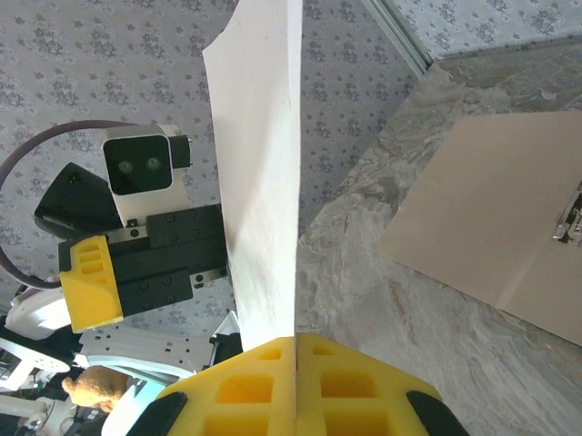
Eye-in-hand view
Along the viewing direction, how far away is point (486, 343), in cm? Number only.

42.1

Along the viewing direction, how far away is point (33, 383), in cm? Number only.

117.9

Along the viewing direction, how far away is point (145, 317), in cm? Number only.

83.4

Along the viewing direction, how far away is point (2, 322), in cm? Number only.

46.3

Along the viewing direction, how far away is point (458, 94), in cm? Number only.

71.3

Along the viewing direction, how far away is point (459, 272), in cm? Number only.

49.5

